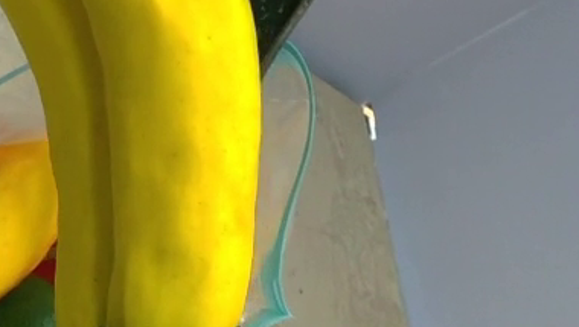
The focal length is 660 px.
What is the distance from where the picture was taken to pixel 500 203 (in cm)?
74.0

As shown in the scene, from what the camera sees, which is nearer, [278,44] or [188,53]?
[188,53]

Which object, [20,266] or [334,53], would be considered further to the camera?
[334,53]

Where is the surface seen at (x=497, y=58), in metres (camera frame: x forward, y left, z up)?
(0.814, -0.230, 0.117)

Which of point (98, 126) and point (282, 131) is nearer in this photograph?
point (98, 126)

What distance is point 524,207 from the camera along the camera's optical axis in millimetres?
723

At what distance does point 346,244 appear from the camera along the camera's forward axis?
0.696 meters

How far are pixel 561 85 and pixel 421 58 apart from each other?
0.552 feet

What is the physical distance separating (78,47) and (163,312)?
0.177 ft

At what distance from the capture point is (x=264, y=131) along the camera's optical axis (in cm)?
66.9

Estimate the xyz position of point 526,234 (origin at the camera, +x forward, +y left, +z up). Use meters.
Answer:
(0.710, -0.234, -0.074)

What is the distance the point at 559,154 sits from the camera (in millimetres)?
722

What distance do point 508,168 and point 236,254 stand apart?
67.0 cm

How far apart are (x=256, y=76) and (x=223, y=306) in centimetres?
4.4

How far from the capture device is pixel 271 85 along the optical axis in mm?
722

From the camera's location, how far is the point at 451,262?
0.749m

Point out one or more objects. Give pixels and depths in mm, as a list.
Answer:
- yellow bananas [175, 123]: 116 mm

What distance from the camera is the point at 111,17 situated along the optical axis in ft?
0.375
